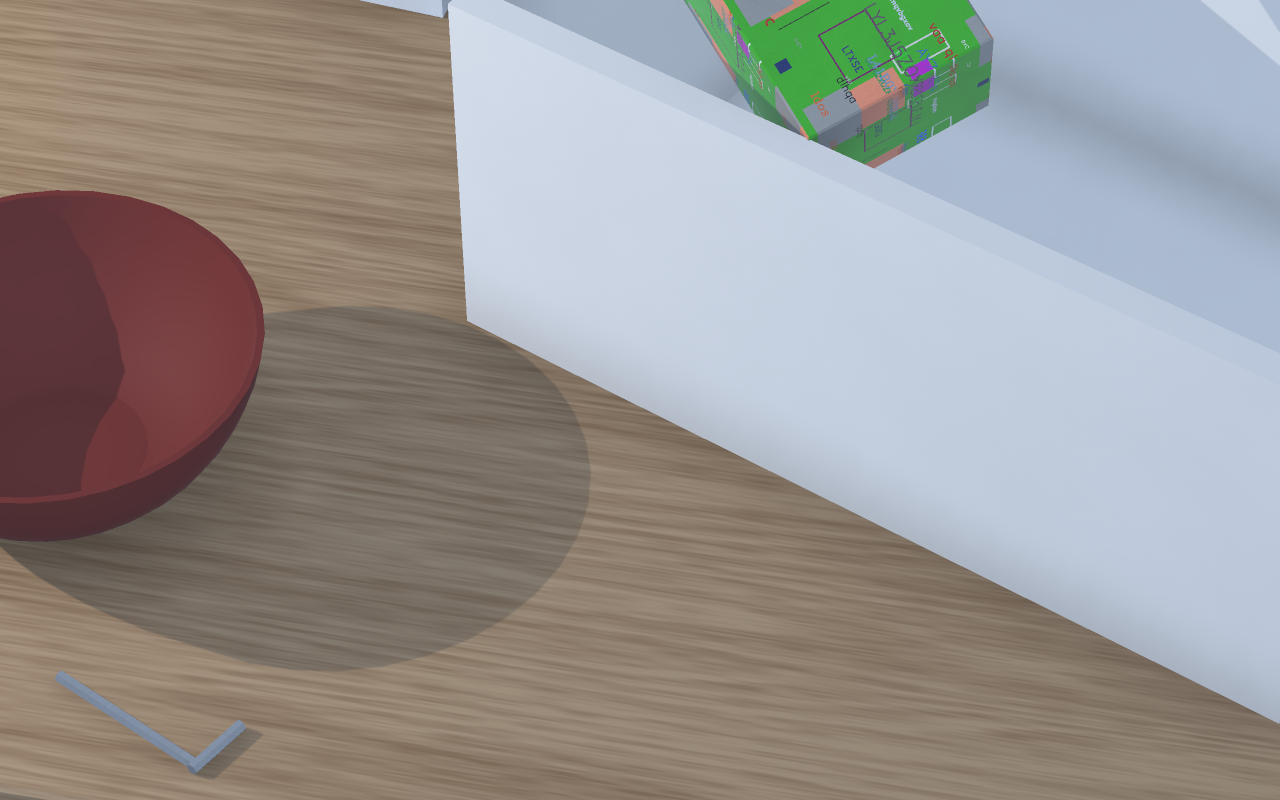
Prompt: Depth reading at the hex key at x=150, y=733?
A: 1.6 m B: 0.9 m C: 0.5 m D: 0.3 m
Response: A

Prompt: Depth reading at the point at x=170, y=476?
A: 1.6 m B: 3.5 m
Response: A

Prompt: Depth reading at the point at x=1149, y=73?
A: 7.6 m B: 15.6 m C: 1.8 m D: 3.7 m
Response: C

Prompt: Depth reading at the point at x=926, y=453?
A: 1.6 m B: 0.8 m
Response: A

